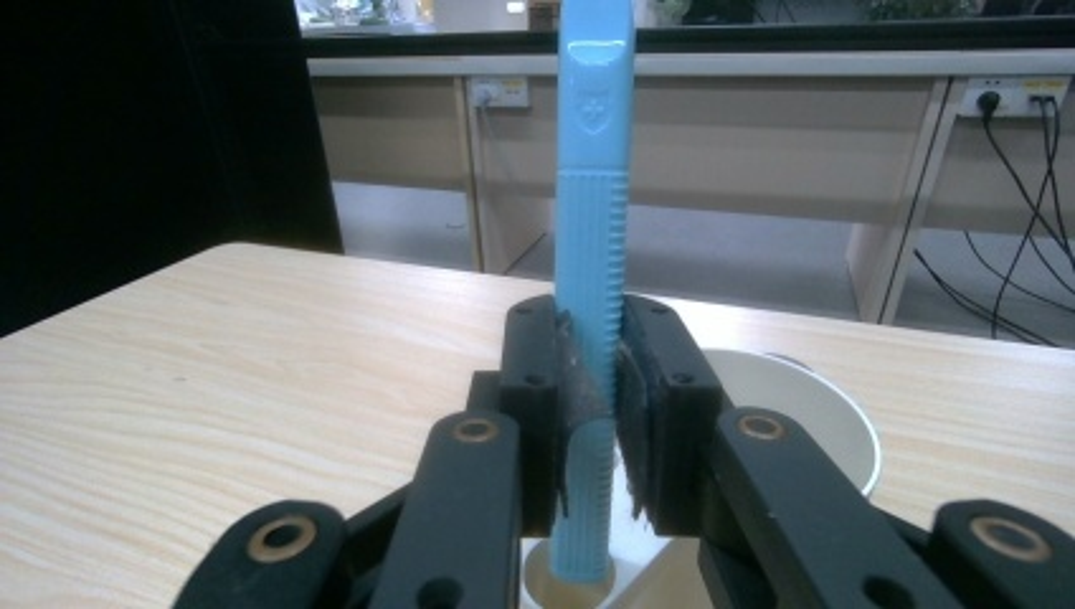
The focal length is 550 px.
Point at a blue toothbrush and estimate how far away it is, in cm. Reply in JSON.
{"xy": [594, 191], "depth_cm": 8.9}
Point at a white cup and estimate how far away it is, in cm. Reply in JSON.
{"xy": [812, 407], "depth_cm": 17.5}
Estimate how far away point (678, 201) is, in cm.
146.9
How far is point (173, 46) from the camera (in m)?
1.136
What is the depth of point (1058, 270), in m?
1.583
